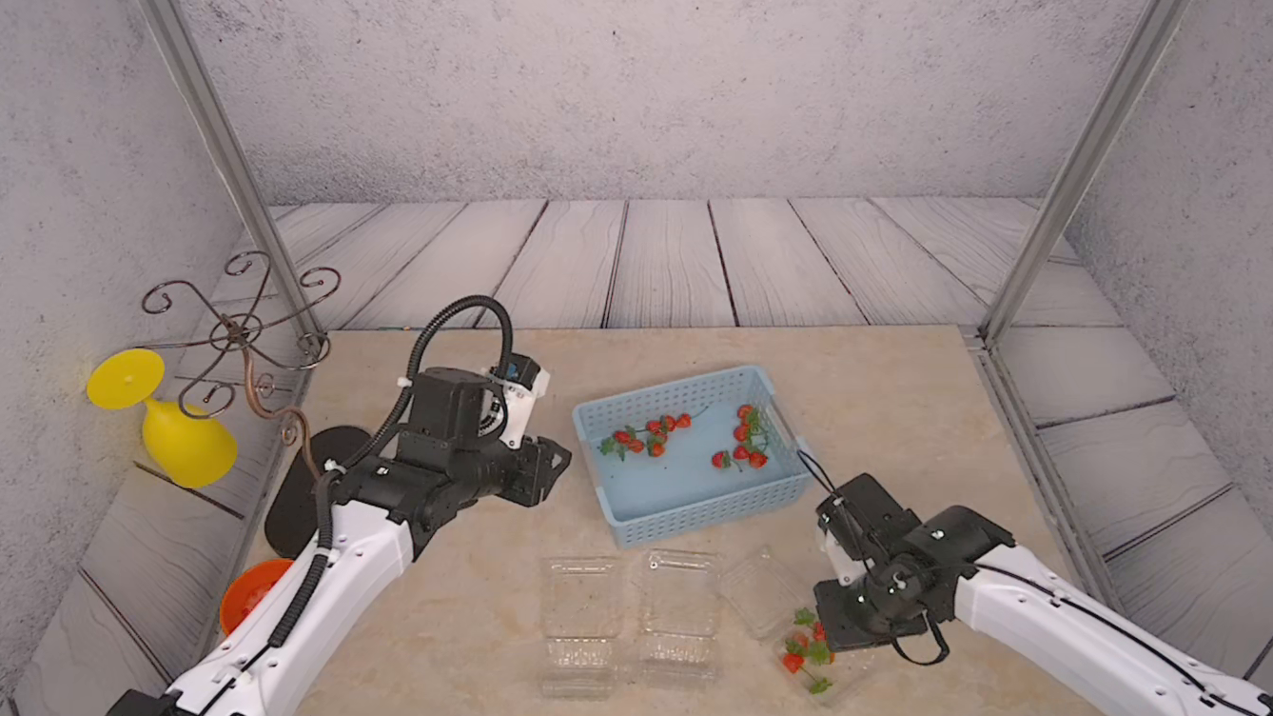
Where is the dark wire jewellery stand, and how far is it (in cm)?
(242, 327), 80.2 cm
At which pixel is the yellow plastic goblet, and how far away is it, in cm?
(187, 446), 78.9 cm
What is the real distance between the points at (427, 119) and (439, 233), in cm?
19.2
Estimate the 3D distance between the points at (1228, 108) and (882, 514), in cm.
62.4
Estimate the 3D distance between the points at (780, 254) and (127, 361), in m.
0.893
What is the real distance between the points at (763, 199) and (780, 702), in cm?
69.5
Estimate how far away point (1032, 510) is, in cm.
101.2
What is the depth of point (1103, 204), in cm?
99.8
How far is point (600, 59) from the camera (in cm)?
92.7
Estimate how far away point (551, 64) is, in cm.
92.8
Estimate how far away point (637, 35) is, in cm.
89.9
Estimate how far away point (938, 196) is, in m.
1.081
